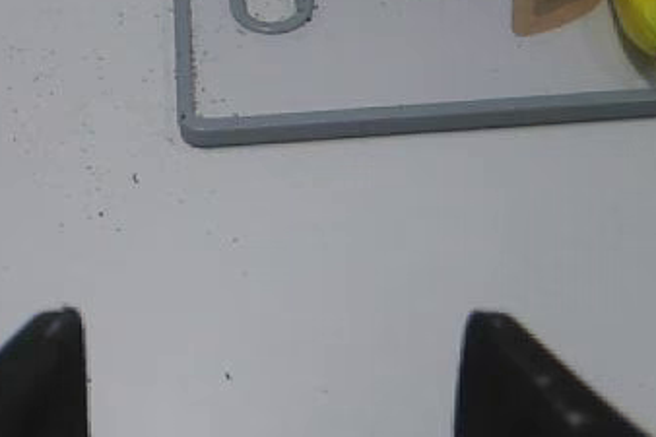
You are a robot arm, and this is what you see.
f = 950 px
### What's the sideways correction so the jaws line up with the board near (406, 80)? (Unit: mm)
66 mm to the right

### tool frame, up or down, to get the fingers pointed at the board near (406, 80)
down

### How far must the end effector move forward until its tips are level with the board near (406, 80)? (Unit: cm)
31.6 cm

